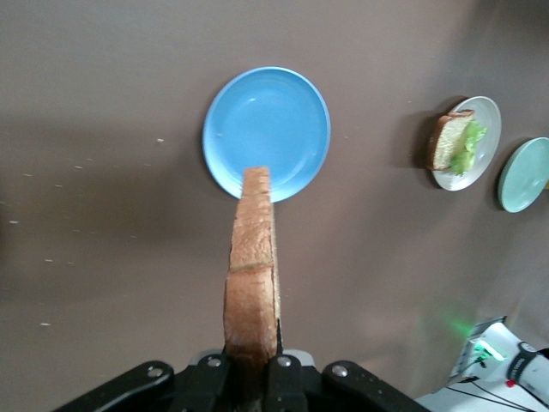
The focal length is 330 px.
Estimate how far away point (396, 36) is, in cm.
54.3
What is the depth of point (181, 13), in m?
0.398
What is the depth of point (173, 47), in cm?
40.8
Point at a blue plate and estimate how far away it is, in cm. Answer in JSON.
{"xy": [268, 119], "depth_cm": 49.2}
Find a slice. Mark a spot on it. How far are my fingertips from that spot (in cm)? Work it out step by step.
Where the fingertips would meet: pixel (256, 335), depth: about 16.4 cm
Slice: pixel (447, 136), depth: about 60.7 cm
Forward = object depth - fingertip depth = 60.7 - 16.4 = 44.3 cm
Right of the fingertips: about 32.2 cm
Down from the fingertips: about -19.6 cm
Distance = sqrt(forward^2 + right^2 + down^2) = sqrt(44.3^2 + 32.2^2 + (-19.6)^2) = 58.2 cm
